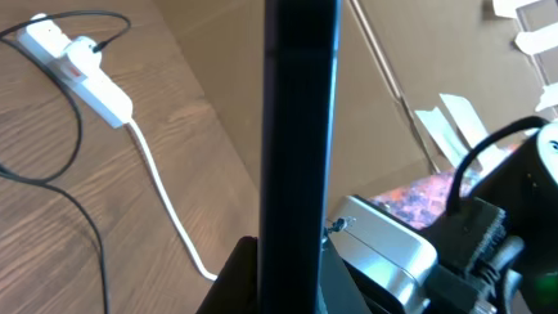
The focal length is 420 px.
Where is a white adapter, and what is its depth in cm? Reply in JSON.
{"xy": [64, 54], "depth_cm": 58.9}
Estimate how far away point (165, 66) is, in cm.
94.7
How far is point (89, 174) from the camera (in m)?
0.584
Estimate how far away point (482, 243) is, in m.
0.150
